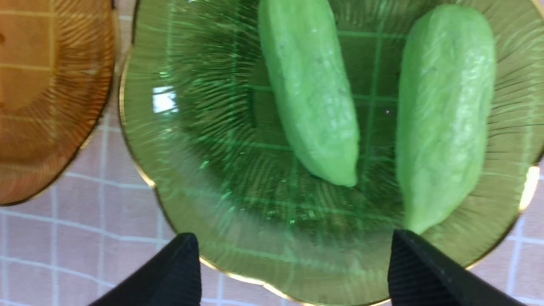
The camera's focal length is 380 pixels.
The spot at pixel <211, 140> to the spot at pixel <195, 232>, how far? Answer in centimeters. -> 6.5 centimeters
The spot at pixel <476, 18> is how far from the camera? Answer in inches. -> 8.0 inches
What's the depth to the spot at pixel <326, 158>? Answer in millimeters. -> 226 millimeters
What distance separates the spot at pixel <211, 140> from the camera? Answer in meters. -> 0.274 meters
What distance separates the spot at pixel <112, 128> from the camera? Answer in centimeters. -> 28.7 centimeters
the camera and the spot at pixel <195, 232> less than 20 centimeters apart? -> no
